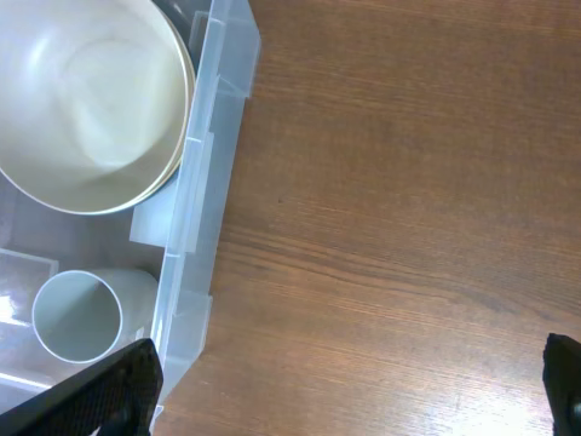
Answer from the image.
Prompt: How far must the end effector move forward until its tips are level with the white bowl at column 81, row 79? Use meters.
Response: 0.327 meters or so.

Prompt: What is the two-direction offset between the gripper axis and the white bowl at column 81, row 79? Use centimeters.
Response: To line the gripper up with the white bowl at column 81, row 79 in its own frame, it should move 25.7 centimeters to the left and 3.6 centimeters up.

